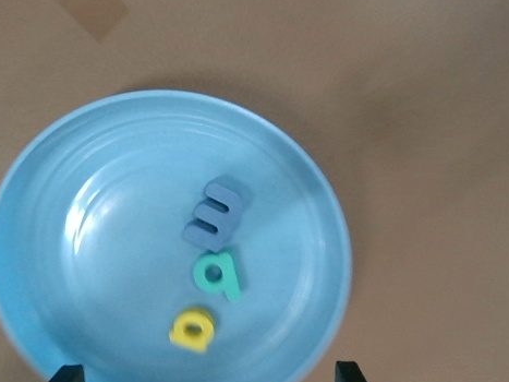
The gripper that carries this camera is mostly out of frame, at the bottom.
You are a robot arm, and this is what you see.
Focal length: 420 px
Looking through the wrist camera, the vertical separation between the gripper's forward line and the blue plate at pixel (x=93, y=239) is 3.8 cm up.
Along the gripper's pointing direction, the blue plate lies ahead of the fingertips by 8.4 cm.
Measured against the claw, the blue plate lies left.
